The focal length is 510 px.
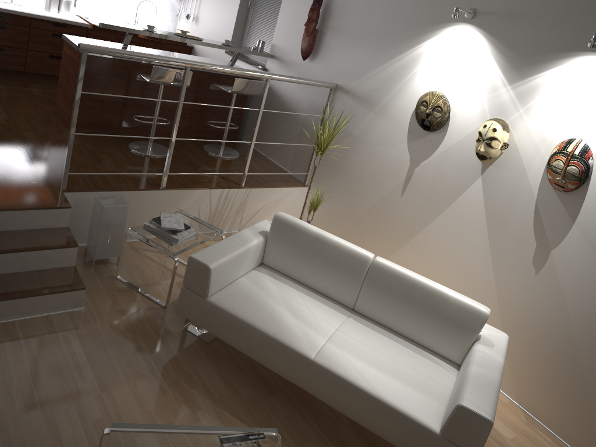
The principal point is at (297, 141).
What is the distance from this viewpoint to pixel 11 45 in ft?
18.8

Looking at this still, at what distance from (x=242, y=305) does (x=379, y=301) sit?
0.84m

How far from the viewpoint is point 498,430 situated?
3.08 m

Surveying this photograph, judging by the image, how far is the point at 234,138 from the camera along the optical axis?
5.90m

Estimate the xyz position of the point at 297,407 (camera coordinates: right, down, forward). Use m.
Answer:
(0.00, 1.48, 2.83)

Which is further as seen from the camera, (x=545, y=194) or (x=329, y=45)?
(x=329, y=45)

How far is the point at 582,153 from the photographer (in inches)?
121

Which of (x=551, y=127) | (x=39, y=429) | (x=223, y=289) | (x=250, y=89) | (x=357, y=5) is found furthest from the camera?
(x=250, y=89)

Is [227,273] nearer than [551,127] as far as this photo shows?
Yes

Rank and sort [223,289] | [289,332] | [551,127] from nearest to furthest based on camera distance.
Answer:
[289,332]
[223,289]
[551,127]

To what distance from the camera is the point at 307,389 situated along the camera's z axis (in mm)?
2690

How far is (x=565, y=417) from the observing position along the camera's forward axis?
3.13 metres

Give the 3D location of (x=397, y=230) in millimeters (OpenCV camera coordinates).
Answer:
(815, 729, 4184)

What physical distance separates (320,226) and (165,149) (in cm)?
166

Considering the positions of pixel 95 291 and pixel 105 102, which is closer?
pixel 95 291

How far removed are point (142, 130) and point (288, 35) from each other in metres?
1.81

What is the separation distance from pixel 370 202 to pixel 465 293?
1.10 meters

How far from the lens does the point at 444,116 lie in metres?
3.84

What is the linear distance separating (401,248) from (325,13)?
7.69ft

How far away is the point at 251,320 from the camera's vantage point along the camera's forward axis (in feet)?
9.33

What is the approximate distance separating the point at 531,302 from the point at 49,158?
145 inches

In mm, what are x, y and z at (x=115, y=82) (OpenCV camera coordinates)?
(-1734, -561, 4844)

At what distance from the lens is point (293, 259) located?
3354 mm
